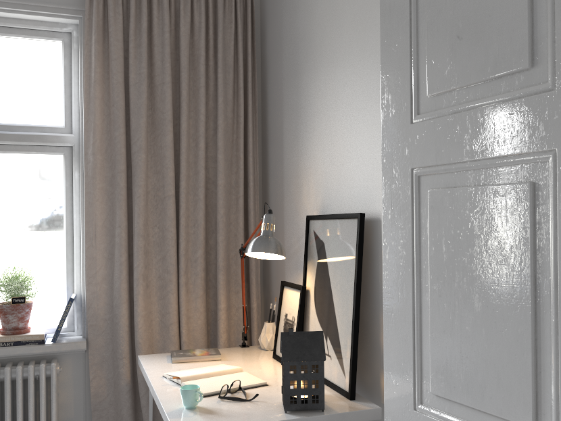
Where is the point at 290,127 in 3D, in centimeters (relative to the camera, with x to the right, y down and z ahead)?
(5, -38, 276)

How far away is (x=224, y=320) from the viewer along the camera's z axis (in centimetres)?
290

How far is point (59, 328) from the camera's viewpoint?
109 inches

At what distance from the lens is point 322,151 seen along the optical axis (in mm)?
2405

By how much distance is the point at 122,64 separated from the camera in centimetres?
286

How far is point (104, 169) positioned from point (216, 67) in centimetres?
76

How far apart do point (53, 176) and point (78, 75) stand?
51 cm

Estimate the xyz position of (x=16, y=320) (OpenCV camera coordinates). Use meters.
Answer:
(-1.20, 0.50, 2.74)

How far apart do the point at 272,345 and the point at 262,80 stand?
138 cm

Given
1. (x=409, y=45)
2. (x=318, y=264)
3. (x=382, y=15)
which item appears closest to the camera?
(x=409, y=45)

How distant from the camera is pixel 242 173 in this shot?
119 inches

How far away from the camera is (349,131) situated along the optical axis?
2.16 m

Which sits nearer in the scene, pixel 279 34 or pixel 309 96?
pixel 309 96

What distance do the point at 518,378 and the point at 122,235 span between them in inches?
80.5

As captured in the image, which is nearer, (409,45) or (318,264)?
(409,45)

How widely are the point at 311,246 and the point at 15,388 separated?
5.13 ft

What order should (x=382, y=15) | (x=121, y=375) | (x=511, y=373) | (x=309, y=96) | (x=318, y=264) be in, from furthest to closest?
(x=121, y=375) > (x=309, y=96) > (x=318, y=264) > (x=382, y=15) > (x=511, y=373)

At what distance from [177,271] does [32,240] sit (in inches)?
28.3

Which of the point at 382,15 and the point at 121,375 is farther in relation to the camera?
the point at 121,375

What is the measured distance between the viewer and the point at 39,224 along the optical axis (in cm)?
295

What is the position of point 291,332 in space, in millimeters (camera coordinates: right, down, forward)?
(35, 383, 1876)

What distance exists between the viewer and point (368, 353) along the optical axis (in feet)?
6.64

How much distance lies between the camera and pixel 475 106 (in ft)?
4.30
